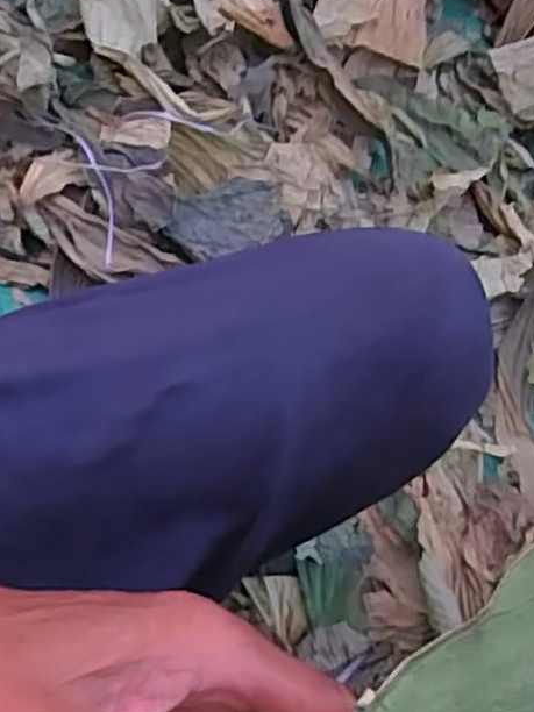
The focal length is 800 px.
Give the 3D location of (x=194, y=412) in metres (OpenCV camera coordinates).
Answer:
(-0.024, 0.019, 0.270)

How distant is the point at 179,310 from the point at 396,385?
0.263ft

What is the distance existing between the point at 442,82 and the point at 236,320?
63.3cm

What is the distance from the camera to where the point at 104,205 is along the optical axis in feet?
2.27

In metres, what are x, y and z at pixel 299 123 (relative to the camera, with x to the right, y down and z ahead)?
(0.030, -0.215, 0.726)

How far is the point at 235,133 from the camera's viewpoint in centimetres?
72.0

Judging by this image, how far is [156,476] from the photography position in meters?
0.27

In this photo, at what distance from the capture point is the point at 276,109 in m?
0.74

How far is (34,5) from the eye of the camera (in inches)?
29.37

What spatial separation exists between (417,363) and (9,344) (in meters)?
0.14

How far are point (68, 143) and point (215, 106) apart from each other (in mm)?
137

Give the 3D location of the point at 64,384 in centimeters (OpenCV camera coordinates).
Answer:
(-6.9, 0.9, 27.2)

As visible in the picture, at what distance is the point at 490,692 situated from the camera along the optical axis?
179 mm

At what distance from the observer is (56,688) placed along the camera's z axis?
0.552ft

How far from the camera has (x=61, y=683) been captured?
169 millimetres

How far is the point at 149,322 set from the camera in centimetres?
28.0

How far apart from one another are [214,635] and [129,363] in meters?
0.11
